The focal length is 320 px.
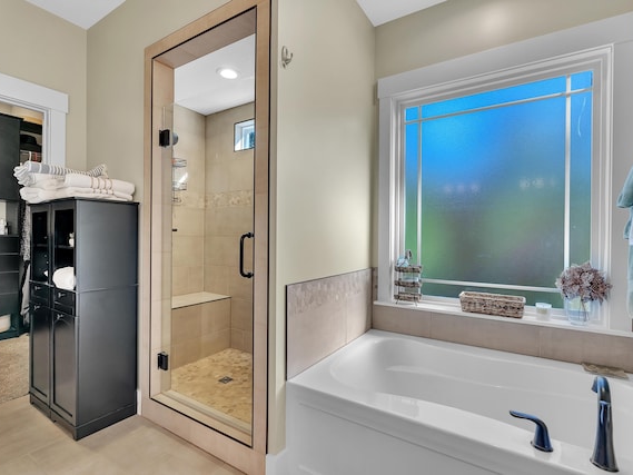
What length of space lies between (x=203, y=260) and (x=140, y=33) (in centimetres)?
176

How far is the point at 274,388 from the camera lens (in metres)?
1.56

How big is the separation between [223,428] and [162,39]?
7.78 ft

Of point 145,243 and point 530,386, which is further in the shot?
point 145,243

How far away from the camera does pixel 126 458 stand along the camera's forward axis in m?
1.75

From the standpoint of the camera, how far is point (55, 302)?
6.79ft

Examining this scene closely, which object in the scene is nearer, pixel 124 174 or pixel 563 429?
pixel 563 429

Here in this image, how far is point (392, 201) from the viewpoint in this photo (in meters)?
2.41

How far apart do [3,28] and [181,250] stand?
187 cm

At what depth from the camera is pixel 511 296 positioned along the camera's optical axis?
2.06 metres

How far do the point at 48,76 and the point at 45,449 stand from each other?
8.17 ft

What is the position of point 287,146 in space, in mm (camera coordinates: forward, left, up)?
(1605, 142, 452)

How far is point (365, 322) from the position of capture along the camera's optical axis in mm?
2368

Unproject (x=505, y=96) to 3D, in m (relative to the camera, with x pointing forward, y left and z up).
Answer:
(2.12, -1.25, 0.93)

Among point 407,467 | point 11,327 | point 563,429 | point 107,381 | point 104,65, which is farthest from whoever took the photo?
point 11,327

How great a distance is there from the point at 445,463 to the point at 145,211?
2162mm

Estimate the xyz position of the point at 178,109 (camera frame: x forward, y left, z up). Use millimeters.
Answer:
(2521, 1064, 990)

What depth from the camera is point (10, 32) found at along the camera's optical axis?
2245 mm

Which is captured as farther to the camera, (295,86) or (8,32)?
(8,32)

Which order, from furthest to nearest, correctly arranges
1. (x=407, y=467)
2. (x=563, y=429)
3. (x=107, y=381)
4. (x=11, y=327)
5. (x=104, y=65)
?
1. (x=11, y=327)
2. (x=104, y=65)
3. (x=107, y=381)
4. (x=563, y=429)
5. (x=407, y=467)

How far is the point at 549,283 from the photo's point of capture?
1.99m

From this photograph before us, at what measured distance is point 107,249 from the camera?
6.77ft

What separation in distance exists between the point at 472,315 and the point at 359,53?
6.33 feet
